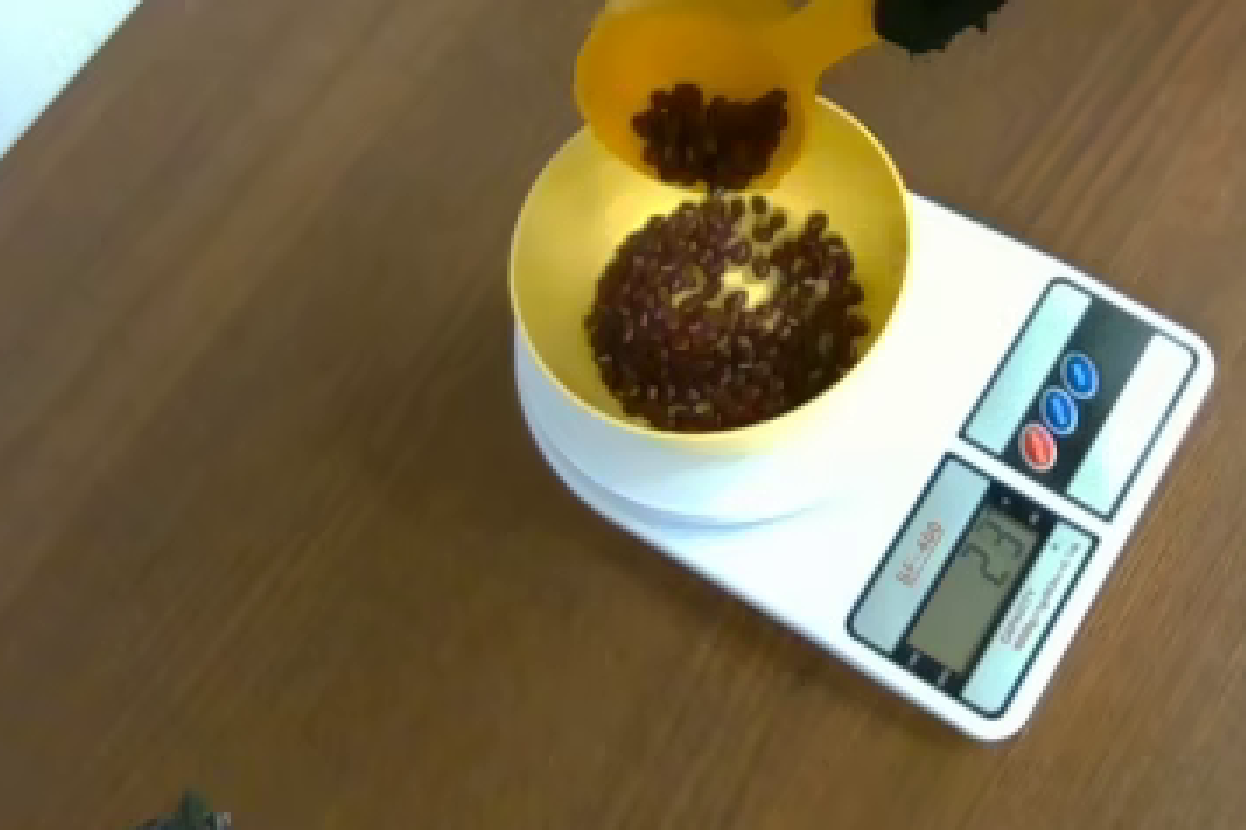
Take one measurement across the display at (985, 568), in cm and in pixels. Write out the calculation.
Physical size ≈ 5.1 cm
Edges: (935, 657), (1013, 520)
Apparent size = sqrt((1013 - 935)^2 + (657 - 520)^2) = 158 px
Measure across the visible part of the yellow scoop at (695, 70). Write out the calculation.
Physical size ≈ 6.5 cm
Edges: (575, 68), (820, 73)
Apparent size = sqrt((820 - 575)^2 + (73 - 68)^2) = 245 px
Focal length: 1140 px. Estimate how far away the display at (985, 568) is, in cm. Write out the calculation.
Distance from the camera = focal length * physical size / apparent size = 1140 * 5.1 / 158 = 36.8 cm
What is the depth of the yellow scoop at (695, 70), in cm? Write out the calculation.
Distance from the camera = focal length * physical size / apparent size = 1140 * 6.5 / 245 = 30.2 cm
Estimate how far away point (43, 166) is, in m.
0.481
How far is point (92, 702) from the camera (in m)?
0.399
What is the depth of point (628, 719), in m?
0.375
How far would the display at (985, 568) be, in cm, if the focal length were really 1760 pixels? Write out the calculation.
Distance from the camera = focal length * physical size / apparent size = 1760 * 5.1 / 158 = 56.8 cm
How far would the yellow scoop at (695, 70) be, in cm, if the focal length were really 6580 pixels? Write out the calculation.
Distance from the camera = focal length * physical size / apparent size = 6580 * 6.5 / 245 = 174.6 cm
